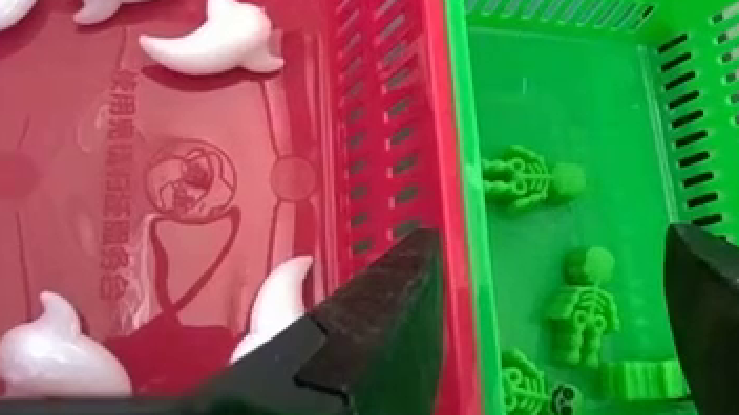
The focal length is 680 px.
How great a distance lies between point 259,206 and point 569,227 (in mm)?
90

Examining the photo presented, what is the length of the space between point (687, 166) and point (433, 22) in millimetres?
113

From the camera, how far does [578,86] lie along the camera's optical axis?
0.702 feet

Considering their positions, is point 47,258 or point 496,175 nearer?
point 47,258

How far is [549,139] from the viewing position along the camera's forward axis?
0.206 metres

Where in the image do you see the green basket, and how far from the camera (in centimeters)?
(653,51), 22.1 centimeters

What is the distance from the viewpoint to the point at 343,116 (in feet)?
0.613

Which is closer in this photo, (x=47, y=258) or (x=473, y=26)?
(x=47, y=258)

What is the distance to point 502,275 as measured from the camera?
0.628 feet

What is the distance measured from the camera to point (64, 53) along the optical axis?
0.588ft

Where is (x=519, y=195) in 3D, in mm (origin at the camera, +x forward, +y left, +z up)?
(190, -43, 3)

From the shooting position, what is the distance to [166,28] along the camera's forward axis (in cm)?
18.7

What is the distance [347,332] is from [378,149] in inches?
3.78

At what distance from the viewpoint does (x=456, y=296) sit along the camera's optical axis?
5.18 inches

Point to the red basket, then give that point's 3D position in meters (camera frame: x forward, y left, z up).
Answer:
(131, 91), at (0.181, 0.059, 0.030)

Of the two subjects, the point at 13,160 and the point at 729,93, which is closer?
the point at 13,160

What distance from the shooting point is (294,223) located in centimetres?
18.2

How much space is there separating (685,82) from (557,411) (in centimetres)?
11.4

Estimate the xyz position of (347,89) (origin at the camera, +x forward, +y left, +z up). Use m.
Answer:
(0.185, 0.005, 0.032)
